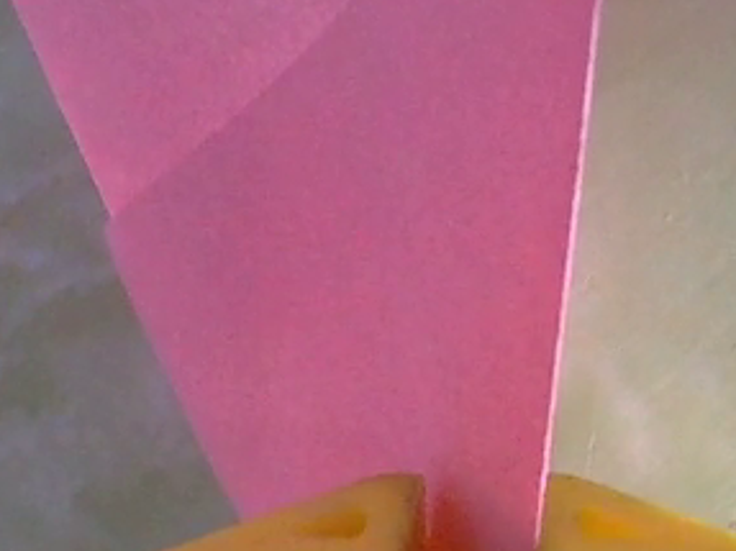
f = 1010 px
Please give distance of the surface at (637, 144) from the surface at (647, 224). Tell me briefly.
Somewhere around 0.9 centimetres.
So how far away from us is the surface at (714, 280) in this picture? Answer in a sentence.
It's 10.6 centimetres away.
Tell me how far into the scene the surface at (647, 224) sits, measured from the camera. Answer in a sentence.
It's roughly 10.8 centimetres from the lens.
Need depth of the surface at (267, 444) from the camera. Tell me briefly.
Depth: 11.9 centimetres.
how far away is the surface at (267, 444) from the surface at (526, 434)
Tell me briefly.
approx 3.0 centimetres
